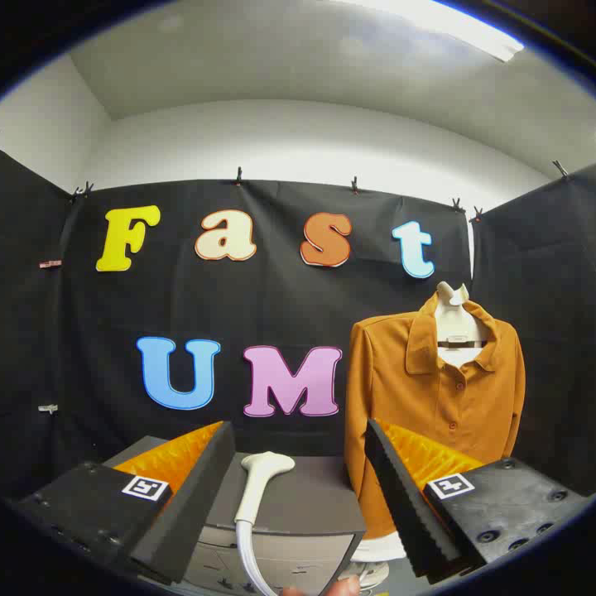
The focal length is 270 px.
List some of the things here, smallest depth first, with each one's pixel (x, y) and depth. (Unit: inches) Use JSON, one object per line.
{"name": "orange shirt", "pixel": [396, 375], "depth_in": 18.4}
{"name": "white ultrasound probe", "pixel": [261, 468], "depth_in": 18.7}
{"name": "yellow letter F", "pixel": [122, 230], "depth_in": 35.0}
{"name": "blue letter U", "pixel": [156, 351], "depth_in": 35.0}
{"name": "pink letter M", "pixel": [314, 380], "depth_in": 38.7}

